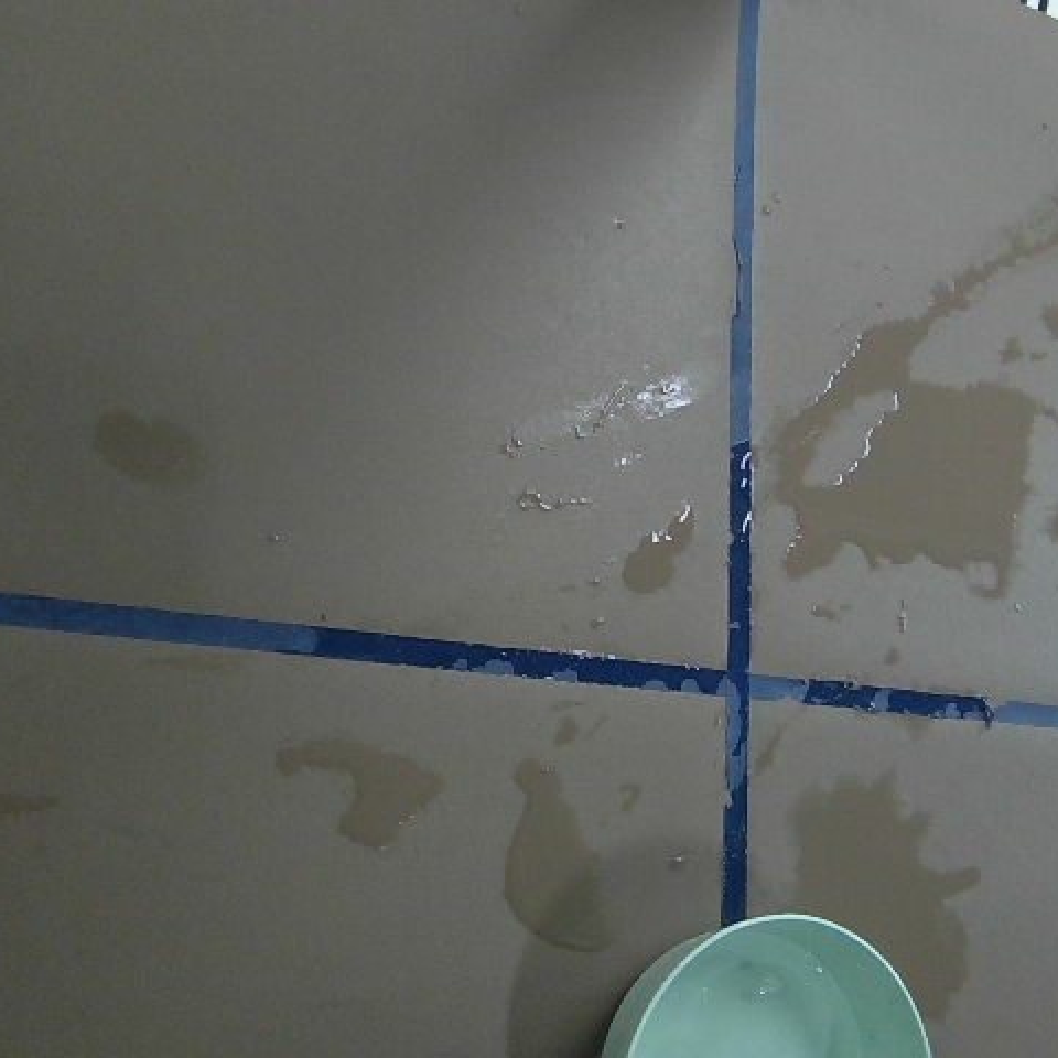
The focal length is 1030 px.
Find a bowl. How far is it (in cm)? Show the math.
Location: (774, 986)
Opposite edges: (633, 986), (902, 986)
Size in the image = 902 - 633 = 269 px
Real size ≈ 9.4 cm
Depth = focal length * real size / size in the image = 1030 * 9.4 / 269 = 36.0 cm
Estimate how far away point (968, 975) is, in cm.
42.0
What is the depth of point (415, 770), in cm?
34.9
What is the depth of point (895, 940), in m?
0.409
